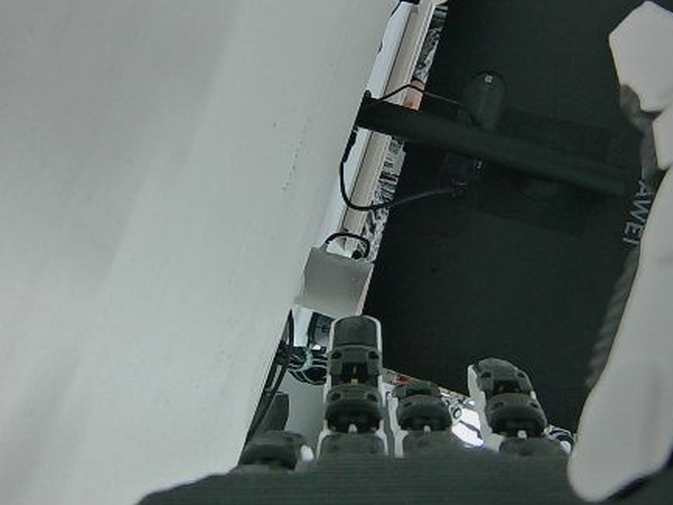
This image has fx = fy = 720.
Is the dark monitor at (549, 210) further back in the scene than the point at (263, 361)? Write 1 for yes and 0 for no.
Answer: 1
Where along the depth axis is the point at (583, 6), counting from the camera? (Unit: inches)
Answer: 31.3 in
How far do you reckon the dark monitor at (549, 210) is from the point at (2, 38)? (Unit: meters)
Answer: 0.660 m
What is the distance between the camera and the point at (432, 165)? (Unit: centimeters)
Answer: 81.7 cm
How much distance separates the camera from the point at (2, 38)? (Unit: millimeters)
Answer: 199 mm
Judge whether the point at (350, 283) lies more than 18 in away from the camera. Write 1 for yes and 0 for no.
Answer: 1
